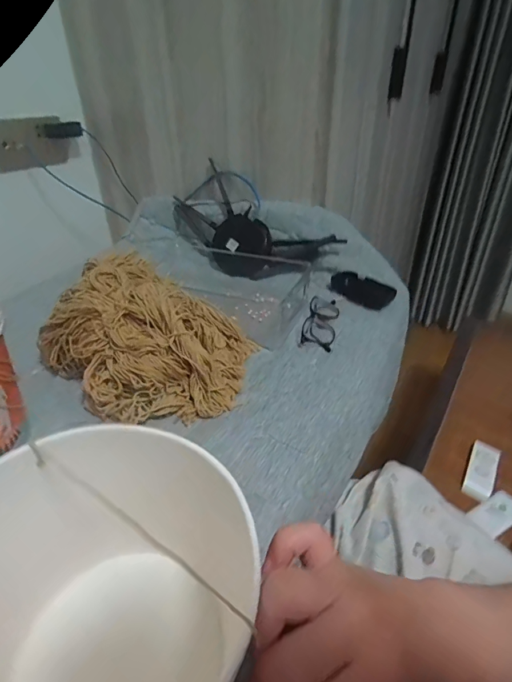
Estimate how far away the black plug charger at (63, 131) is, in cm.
89.3
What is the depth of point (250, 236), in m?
0.726
